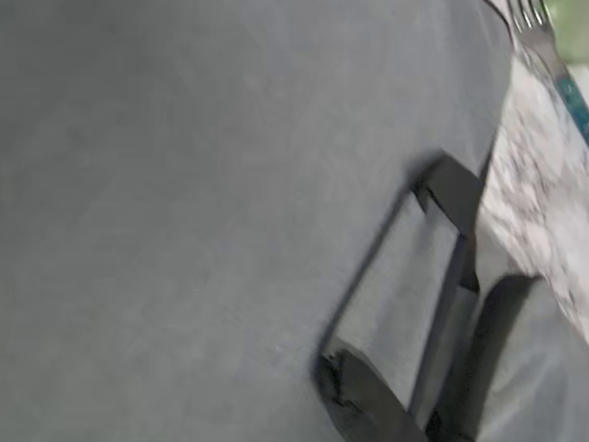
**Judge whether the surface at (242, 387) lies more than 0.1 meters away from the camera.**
Yep

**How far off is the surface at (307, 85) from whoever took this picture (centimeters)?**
23.7 centimeters

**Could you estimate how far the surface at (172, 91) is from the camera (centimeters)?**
18.8 centimeters

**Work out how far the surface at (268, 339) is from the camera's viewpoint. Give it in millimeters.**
215 millimeters

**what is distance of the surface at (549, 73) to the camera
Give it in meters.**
0.501 meters

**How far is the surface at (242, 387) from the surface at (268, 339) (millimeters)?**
21 millimeters

